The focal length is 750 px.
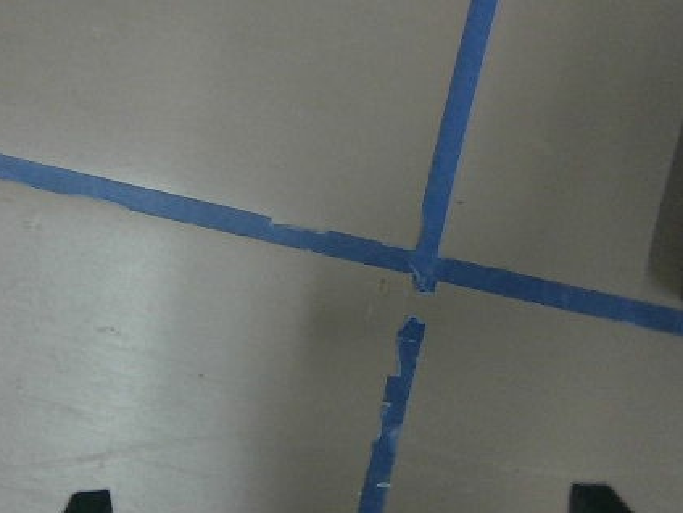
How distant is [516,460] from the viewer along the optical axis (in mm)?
337

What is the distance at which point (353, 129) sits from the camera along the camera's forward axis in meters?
0.32

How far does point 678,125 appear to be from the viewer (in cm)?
32.1

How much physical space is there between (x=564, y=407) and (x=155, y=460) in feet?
0.60

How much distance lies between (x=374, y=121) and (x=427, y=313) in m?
0.09

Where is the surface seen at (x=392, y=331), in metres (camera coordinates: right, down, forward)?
(0.022, 0.033, 0.330)

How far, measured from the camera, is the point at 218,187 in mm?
322

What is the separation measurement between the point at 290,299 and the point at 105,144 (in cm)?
10.6

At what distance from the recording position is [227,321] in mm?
329

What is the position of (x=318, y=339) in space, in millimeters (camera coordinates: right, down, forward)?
(-11, 37, 330)

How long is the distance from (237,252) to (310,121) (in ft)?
0.21

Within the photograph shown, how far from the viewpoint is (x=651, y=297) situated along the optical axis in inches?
12.87

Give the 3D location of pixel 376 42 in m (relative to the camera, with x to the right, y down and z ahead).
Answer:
(0.015, -0.091, 0.316)

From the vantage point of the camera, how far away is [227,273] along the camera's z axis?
32.6cm

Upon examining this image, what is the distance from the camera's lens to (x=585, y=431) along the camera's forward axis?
1.093 ft

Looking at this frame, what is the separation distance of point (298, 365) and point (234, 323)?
3.4 centimetres

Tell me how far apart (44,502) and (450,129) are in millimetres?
249

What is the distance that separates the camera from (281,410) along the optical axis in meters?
0.33
